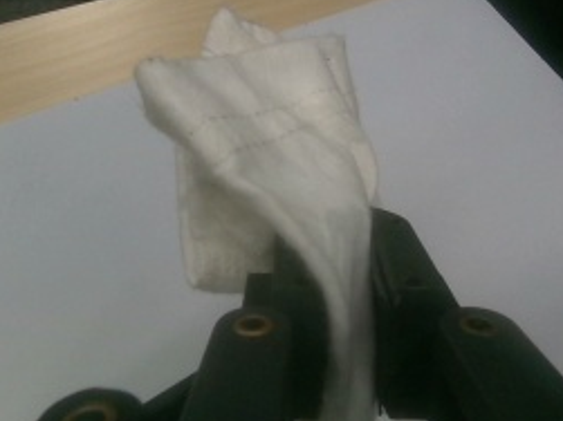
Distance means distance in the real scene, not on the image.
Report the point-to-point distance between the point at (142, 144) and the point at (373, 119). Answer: 0.176 meters
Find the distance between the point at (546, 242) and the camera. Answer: 0.368 meters
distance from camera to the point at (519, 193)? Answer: 0.384 meters
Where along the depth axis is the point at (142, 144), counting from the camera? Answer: 0.332 meters
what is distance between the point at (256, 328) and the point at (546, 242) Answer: 0.360 meters
